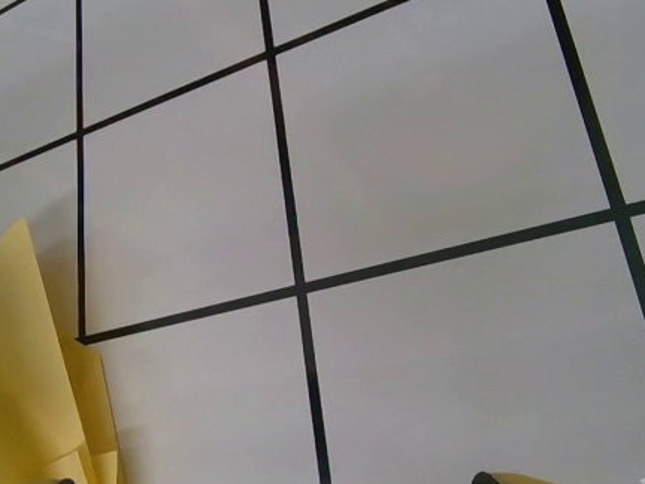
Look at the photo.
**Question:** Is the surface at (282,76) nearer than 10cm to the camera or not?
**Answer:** no

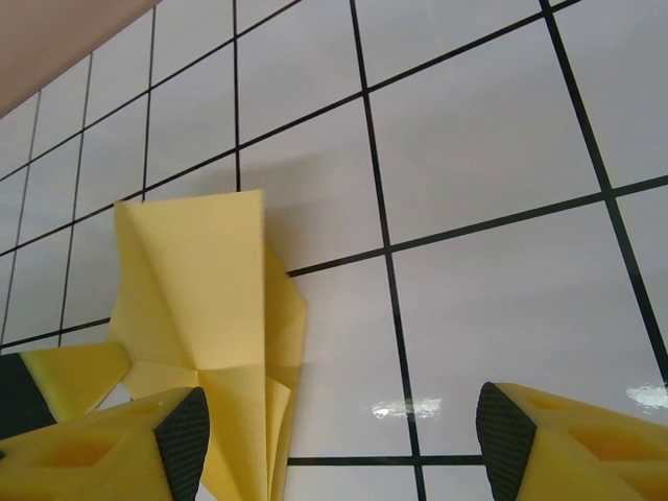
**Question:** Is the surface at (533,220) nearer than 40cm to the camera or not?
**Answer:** yes

